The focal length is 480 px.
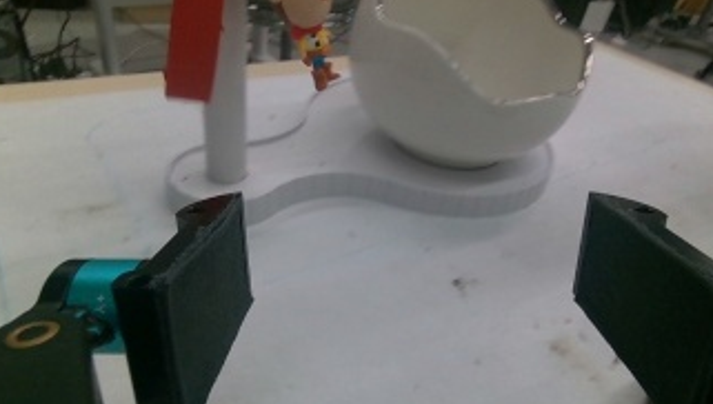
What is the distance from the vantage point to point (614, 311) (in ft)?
0.297

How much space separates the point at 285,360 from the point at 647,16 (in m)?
4.183

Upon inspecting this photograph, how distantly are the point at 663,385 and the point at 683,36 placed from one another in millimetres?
4327

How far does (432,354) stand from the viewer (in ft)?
0.628

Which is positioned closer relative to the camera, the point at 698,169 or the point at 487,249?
the point at 487,249

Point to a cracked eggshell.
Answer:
(467, 76)

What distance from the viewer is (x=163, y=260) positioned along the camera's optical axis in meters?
0.075

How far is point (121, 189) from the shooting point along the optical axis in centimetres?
25.2

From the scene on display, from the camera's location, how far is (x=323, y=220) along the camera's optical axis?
0.831ft

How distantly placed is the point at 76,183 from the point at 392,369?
18.7 centimetres

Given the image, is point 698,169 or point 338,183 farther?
point 698,169

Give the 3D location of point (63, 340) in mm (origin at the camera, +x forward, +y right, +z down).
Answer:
(62, -37, 18)

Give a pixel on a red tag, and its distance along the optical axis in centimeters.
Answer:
(196,25), 18.1 centimeters

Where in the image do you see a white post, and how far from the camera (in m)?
[227,120], 0.230 m

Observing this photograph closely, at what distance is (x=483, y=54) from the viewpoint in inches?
12.85

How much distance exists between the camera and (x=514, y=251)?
25.3 cm

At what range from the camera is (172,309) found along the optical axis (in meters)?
0.070

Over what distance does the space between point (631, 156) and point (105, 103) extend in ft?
1.265

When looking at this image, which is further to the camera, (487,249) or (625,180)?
(625,180)

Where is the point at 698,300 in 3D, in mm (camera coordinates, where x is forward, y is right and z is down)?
(70, 51, 15)
